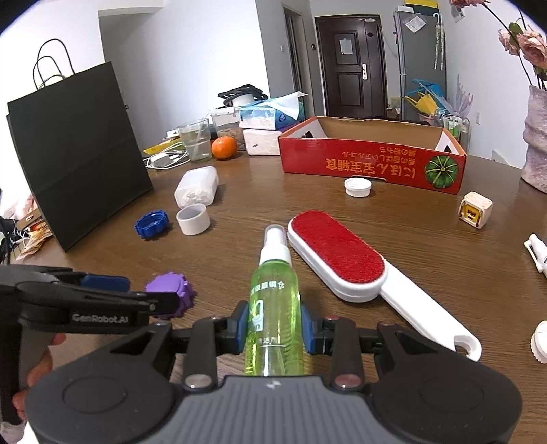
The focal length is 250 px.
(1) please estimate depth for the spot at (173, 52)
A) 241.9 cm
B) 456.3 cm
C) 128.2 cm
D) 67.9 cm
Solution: A
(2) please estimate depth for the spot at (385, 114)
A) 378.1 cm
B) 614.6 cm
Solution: A
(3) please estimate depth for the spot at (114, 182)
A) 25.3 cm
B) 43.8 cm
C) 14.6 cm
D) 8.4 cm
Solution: B
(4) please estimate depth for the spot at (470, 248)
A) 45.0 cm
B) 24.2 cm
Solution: B
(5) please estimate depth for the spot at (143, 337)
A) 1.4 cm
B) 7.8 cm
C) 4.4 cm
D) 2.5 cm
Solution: B
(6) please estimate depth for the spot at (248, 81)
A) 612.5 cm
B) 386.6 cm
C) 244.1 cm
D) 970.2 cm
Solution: C
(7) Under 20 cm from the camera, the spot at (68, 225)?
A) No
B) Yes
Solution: A
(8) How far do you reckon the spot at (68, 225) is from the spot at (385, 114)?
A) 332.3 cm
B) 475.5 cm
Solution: B
